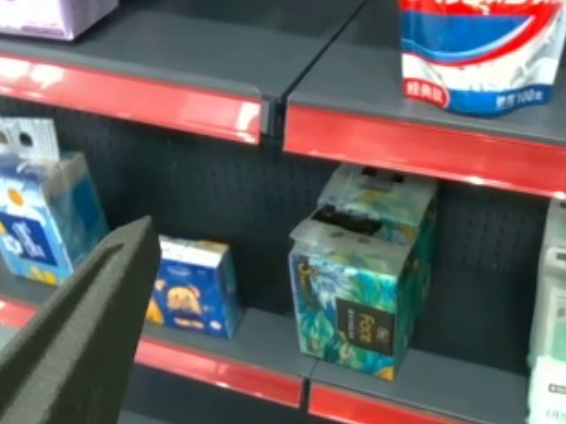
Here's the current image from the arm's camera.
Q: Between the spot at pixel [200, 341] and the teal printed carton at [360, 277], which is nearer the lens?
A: the teal printed carton at [360, 277]
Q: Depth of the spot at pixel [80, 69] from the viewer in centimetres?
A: about 59.0 cm
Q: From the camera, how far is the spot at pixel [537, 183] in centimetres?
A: about 46.0 cm
